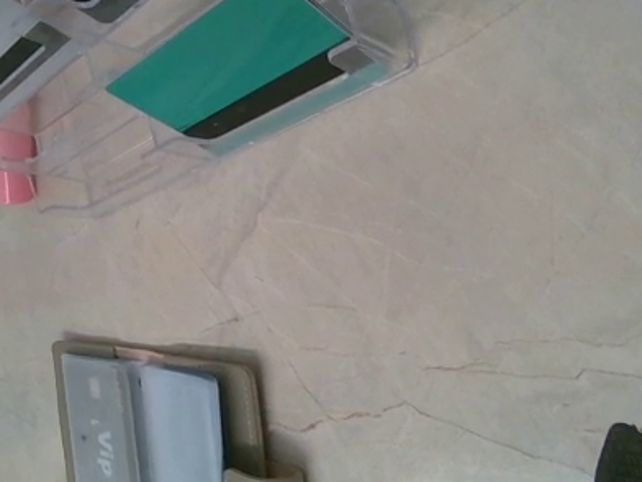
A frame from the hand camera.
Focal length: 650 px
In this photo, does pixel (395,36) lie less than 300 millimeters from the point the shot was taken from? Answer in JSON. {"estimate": true}
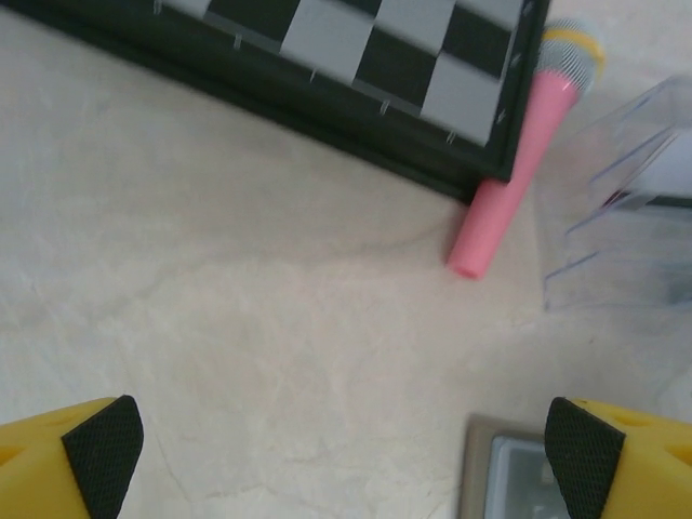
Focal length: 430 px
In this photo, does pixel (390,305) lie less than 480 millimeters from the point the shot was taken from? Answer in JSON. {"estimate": true}
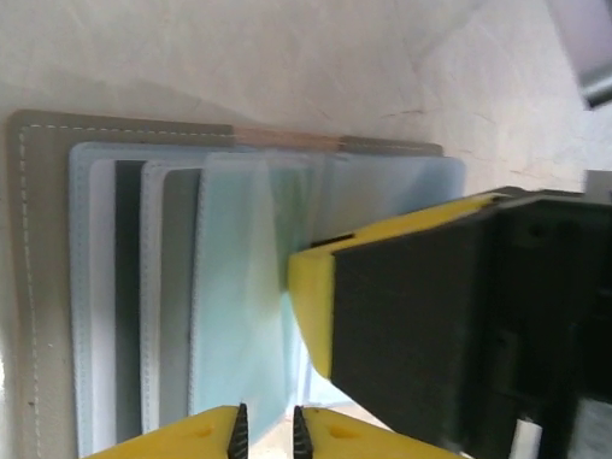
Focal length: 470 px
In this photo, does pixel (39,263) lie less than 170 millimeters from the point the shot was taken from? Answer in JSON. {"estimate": true}
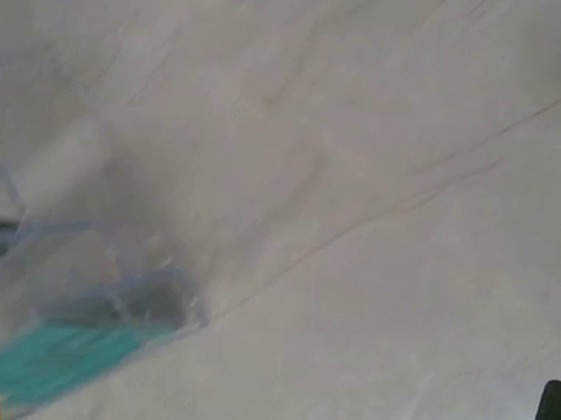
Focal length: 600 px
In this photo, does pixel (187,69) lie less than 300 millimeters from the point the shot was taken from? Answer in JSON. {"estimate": true}
